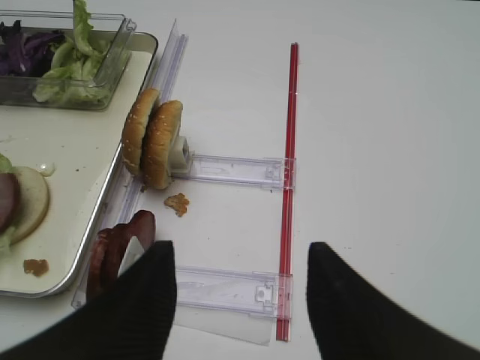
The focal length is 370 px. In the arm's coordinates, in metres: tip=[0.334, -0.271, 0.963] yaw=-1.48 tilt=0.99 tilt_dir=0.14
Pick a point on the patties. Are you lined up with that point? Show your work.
Patties: pixel (113, 251)
Where the gripper would land if it went straight down: below the picture
Gap right in the picture ≈ -0.111 m
Gap up in the picture ≈ 0.072 m
Picture right, in the arm's axes = (cos(yaw), sin(yaw)) = (cos(-1.48), sin(-1.48)) = (0.091, -0.996)
Picture up, in the arm's axes = (-sin(yaw), cos(yaw)) = (0.996, 0.091)
Move = gap right × picture right + gap up × picture up = -0.111 × (0.091, -0.996) + 0.072 × (0.996, 0.091) = (0.062, 0.117) m
New position = tip + move = (0.334, -0.271) + (0.062, 0.117) = (0.396, -0.154) m
Length of the move = √(0.062² + 0.117²) = 0.132 m
Lined up (within 0.02 m)? 0.132 ≥ 0.02, so no
